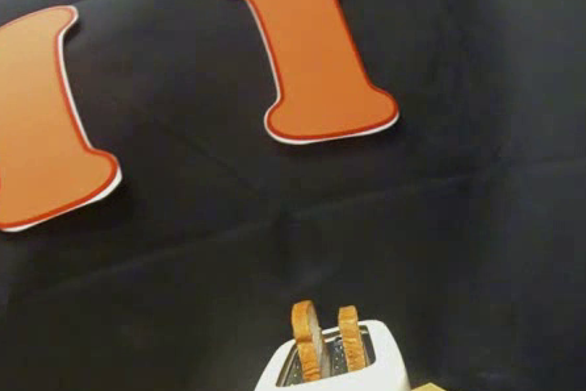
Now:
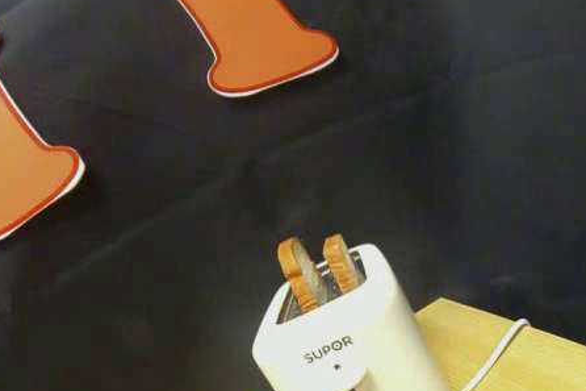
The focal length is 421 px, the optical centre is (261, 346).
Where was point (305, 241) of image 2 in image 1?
[318, 306]
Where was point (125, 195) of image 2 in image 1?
[152, 218]
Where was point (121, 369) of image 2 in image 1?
[100, 389]
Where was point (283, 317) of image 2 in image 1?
[282, 380]
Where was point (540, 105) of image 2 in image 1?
[576, 209]
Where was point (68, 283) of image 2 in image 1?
[71, 293]
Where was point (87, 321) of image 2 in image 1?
[79, 335]
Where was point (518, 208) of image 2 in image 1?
[528, 305]
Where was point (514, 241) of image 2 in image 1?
[516, 336]
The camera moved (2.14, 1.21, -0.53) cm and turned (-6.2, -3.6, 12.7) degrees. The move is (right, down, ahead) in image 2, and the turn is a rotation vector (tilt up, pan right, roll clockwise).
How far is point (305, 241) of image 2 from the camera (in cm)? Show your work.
Match in image 1: (318, 306)
Lens distortion: too large to triangulate
Estimated depth ≈ 47.0 cm
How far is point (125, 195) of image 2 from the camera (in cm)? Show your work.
Match in image 1: (152, 218)
Lens distortion: too large to triangulate
Estimated depth ≈ 40.0 cm
